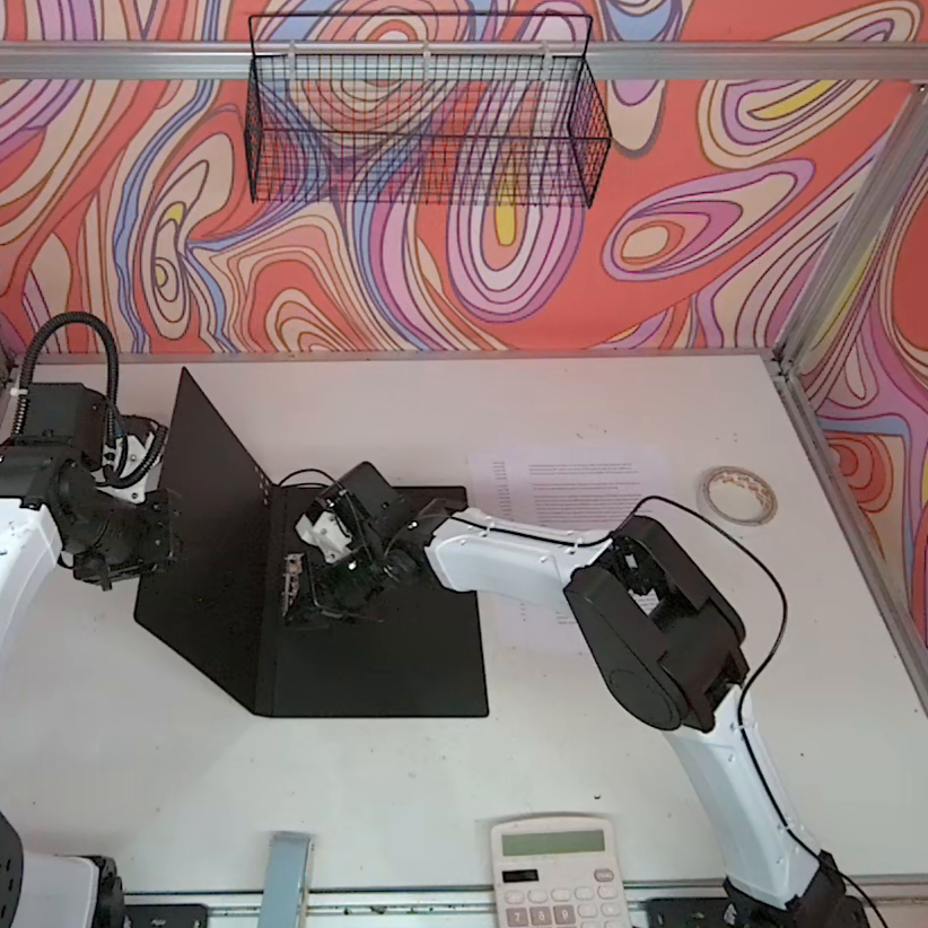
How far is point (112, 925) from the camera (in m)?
0.659
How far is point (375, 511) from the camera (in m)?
0.814
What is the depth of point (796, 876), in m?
0.641
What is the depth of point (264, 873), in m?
0.757
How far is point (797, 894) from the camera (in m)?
0.638
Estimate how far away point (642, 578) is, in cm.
63.2
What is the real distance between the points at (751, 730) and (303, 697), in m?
0.462
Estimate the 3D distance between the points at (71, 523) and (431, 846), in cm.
48.1
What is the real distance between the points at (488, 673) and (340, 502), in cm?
27.3
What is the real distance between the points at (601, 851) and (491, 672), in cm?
20.8
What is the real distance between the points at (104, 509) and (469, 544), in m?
0.304
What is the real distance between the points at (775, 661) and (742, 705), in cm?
4.3
